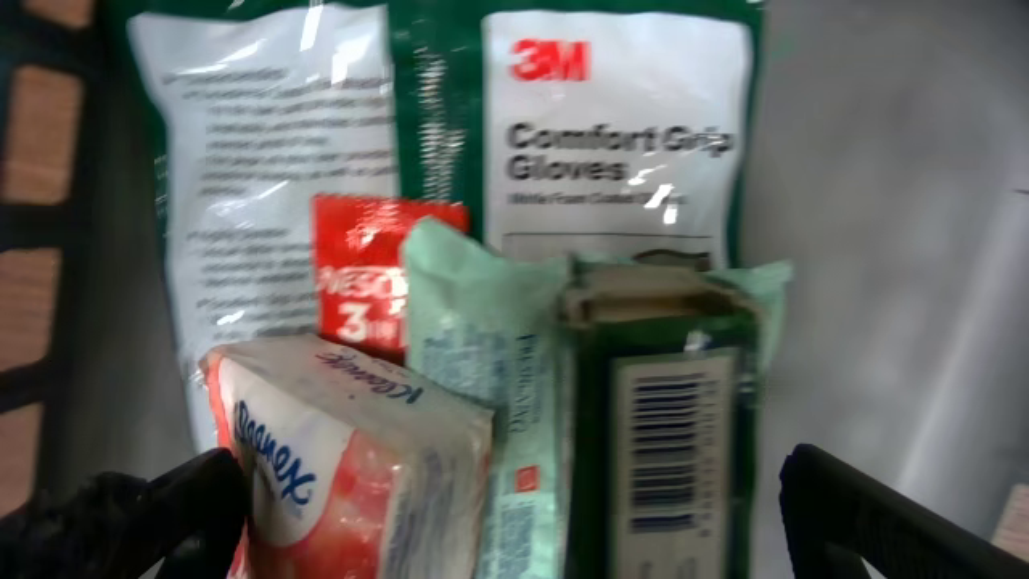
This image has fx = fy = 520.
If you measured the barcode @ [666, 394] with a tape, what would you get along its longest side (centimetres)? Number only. 2.3
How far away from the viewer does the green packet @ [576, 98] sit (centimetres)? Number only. 11.3
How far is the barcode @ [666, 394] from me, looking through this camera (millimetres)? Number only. 72
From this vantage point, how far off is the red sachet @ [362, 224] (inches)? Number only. 4.5
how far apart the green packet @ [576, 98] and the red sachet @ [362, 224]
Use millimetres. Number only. 54
